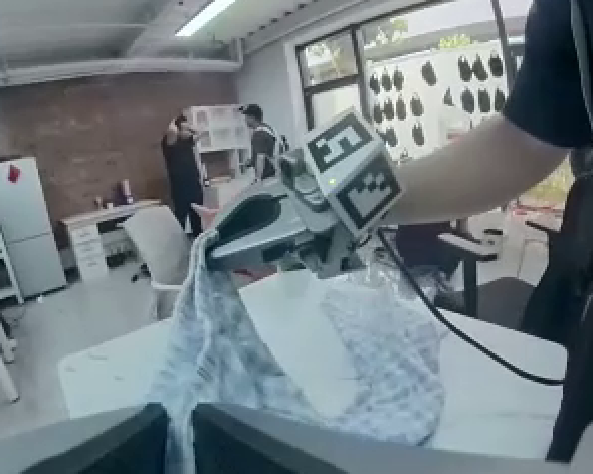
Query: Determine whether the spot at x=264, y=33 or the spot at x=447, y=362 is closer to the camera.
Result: spot at x=447, y=362
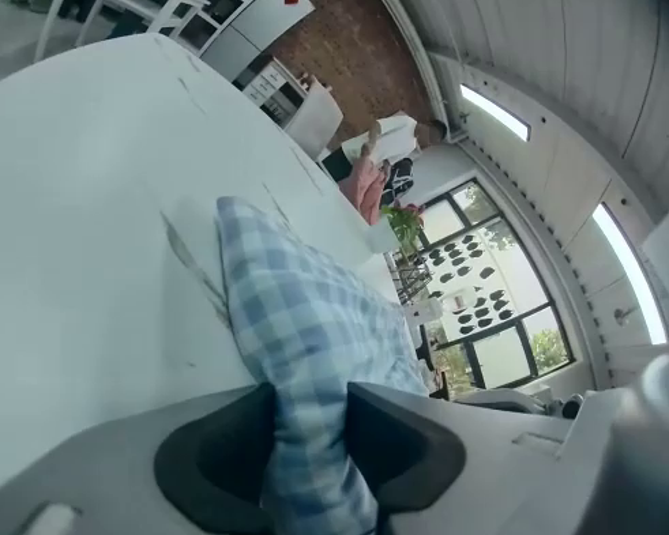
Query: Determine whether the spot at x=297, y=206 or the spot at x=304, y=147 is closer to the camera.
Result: spot at x=297, y=206
